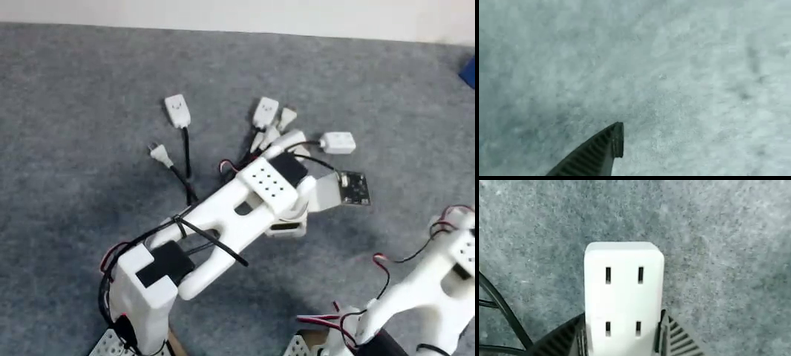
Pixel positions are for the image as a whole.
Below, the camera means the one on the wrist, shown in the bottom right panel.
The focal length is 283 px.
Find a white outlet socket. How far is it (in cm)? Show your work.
Pixel: (624, 276)
Edge pixels: (585, 307), (660, 307)
Size in the image = 660 - 585 = 75 px
Physical size ≈ 3.2 cm
Depth = focal length × physical size / size in the image = 283 × 3.2 / 75 = 12.1 cm
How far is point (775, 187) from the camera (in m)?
0.136
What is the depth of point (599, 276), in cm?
11.6
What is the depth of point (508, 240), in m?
0.154
